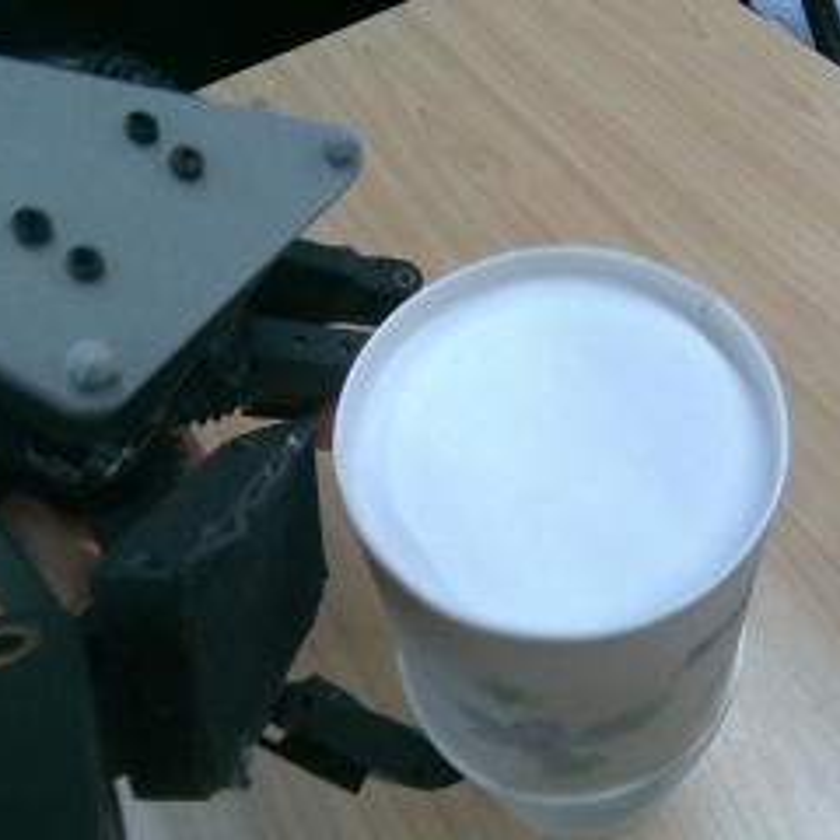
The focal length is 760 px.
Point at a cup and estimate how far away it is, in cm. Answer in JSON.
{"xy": [561, 432], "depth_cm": 10.6}
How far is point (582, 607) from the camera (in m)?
0.093
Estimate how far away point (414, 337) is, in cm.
11.3
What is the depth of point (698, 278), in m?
0.346
